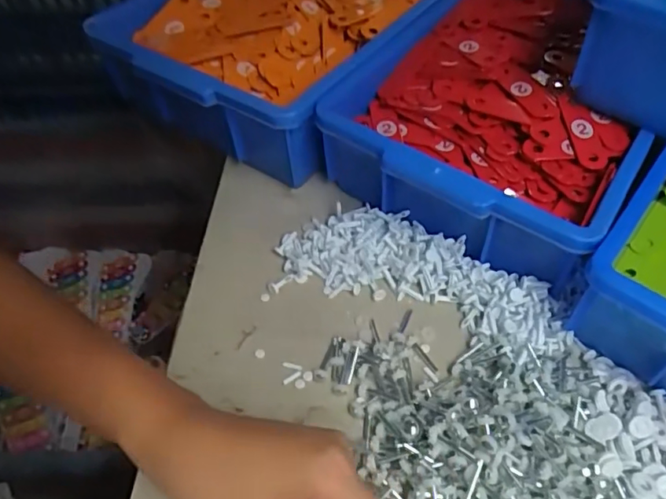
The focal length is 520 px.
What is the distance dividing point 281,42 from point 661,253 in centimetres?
37.9

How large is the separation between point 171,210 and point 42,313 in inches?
32.22

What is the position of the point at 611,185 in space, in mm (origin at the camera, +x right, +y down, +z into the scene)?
(201, -47, 359)

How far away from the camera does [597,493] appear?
31.5 cm

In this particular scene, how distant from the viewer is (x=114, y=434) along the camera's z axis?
0.950 feet

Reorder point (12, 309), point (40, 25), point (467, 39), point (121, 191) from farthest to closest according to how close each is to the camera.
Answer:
point (121, 191) > point (40, 25) > point (467, 39) > point (12, 309)

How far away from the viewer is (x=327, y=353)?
40.0 centimetres

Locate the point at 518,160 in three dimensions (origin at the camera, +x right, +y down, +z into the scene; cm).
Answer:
(14.9, -7.1, 40.4)

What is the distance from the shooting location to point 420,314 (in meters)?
0.413

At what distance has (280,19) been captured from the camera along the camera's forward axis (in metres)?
0.517

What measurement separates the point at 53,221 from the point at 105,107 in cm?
30.1

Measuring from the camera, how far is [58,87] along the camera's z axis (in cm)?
107.2

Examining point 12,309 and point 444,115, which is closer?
point 12,309

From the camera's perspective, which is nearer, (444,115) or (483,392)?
(483,392)

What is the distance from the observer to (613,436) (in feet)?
1.084

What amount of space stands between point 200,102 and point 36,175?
832 mm

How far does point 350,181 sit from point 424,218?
0.078 meters

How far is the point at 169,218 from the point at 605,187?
3.156 feet

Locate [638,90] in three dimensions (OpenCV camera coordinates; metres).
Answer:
(0.231, -0.120, 0.372)

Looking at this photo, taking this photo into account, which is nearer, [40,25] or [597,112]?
[597,112]

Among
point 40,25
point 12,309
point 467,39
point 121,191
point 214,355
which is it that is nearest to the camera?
point 12,309

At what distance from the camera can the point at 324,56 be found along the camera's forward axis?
0.487m

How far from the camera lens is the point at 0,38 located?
1008 mm
